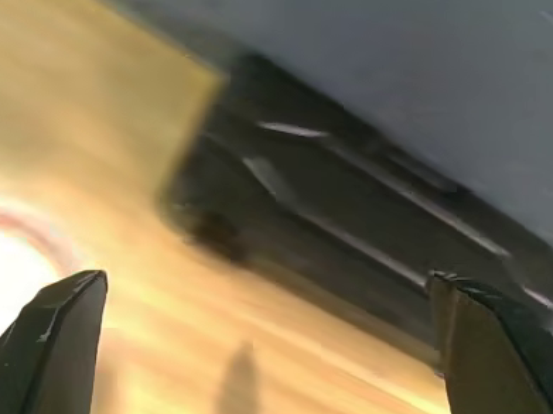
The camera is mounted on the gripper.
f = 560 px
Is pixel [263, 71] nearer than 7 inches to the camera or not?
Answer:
no
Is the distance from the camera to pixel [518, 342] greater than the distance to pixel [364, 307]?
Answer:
no
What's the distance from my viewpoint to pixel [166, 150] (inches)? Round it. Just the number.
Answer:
10
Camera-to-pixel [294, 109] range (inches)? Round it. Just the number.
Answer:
10
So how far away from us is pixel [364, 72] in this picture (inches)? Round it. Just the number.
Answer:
9
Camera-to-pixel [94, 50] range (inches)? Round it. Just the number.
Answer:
10
